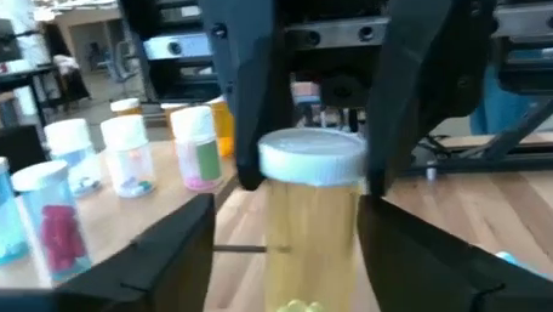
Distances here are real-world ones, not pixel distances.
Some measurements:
how far away is point <549, 134> from point <412, 63>
Tell me briefly.
Answer: It comes to 29.6in.
Of the two, point <100, 73> and point <412, 63>, which one is farther back? Tell me briefly.
Answer: Point <100, 73> is further.
For point <549, 134> and point <467, 264>, which is farther from the camera? Tell me briefly.
Answer: That's point <549, 134>.
